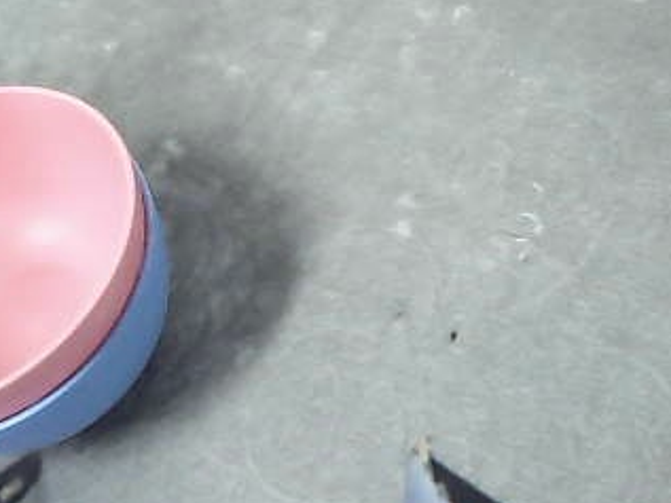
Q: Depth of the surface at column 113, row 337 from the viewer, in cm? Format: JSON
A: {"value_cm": 32.4}
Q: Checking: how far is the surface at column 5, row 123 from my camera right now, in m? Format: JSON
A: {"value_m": 0.386}
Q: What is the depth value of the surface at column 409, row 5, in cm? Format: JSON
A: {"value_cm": 47.2}
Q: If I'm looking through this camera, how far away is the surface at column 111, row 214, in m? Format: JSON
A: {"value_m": 0.386}
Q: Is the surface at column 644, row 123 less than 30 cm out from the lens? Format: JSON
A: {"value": false}
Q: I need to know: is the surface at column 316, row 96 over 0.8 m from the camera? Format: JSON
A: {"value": false}
